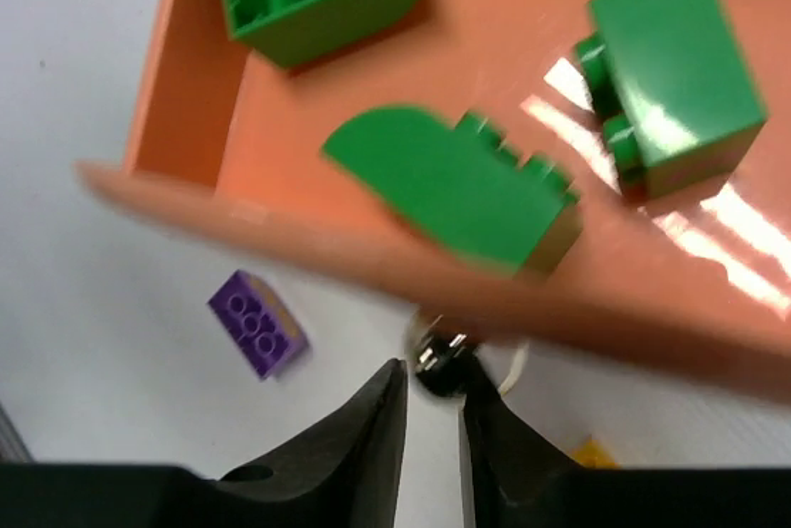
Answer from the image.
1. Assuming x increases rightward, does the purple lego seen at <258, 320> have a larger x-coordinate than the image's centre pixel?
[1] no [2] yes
1
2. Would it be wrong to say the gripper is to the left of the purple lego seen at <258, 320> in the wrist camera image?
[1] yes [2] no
1
